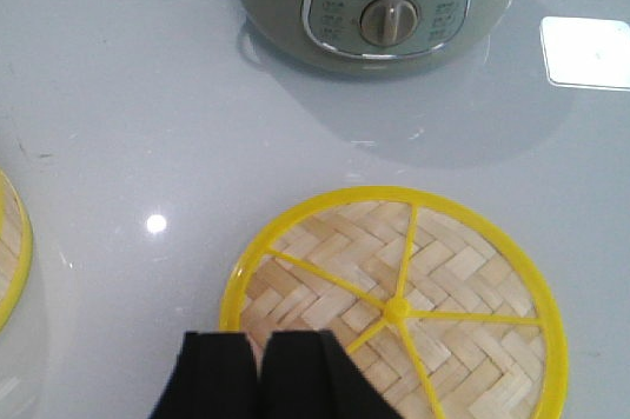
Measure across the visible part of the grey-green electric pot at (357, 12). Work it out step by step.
True span ≈ 20.6 cm
Edges: (247, 12), (503, 12)
Apparent span = 503 - 247 = 256 px
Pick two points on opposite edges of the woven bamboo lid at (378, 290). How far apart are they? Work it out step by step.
True span ≈ 21.5 cm
Edges: (264, 228), (564, 392)
Apparent span = √((564 - 264)² + (392 - 228)²) = 342 px
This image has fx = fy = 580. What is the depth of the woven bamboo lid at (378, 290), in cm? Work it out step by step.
Depth = focal length × true span / apparent span = 580 × 21.5 / 342 = 36.5 cm
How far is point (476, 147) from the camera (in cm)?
47.2
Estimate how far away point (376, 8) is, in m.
0.416
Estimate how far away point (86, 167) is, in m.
0.472
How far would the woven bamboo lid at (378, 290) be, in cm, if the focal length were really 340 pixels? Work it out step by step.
Depth = focal length × true span / apparent span = 340 × 21.5 / 342 = 21.4 cm
